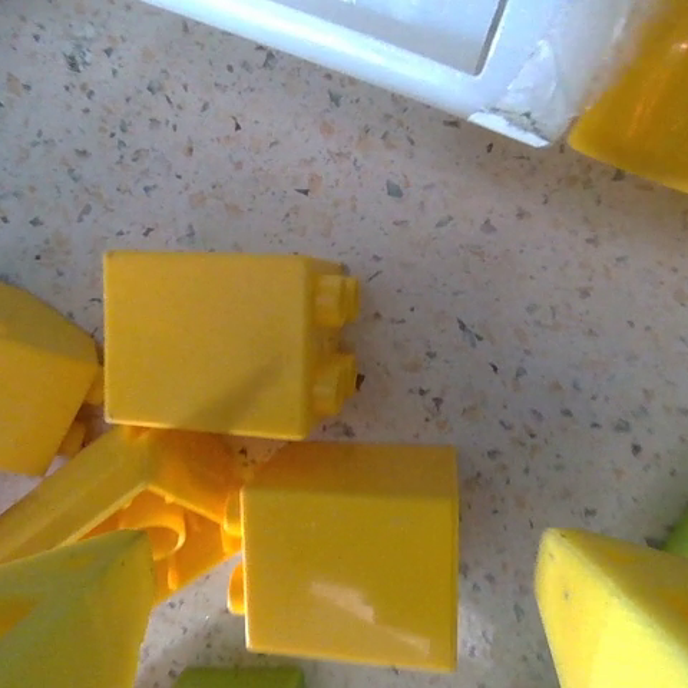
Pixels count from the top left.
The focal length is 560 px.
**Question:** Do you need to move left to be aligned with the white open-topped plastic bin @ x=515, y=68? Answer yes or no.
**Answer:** No

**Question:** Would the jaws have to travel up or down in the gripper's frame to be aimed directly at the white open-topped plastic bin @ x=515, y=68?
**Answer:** To aim directly at the white open-topped plastic bin @ x=515, y=68, the end effector must shift, in its own frame, up.

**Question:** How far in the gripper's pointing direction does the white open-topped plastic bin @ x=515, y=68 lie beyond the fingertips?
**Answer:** The white open-topped plastic bin @ x=515, y=68 lies ahead of the gripper tips, along the gripper axis, by 2.1 centimeters.

